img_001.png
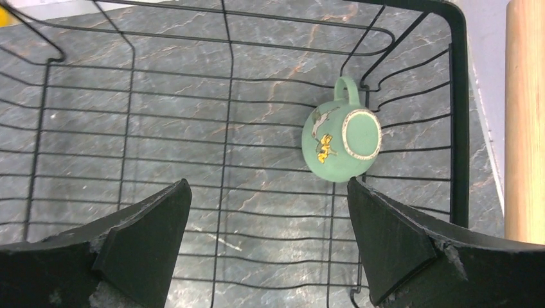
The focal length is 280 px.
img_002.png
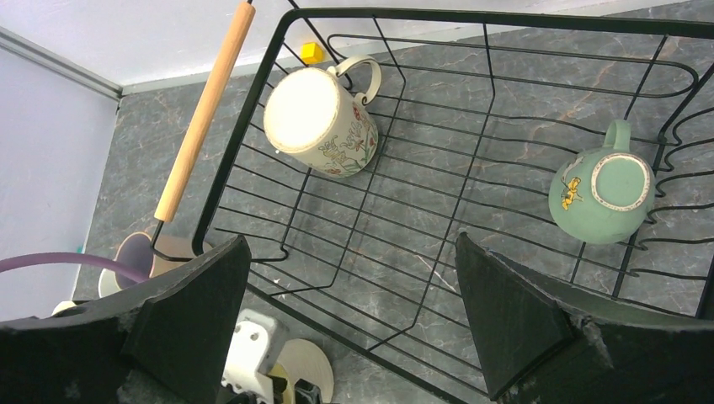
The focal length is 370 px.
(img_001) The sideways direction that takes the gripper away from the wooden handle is left.
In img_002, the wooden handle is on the left.
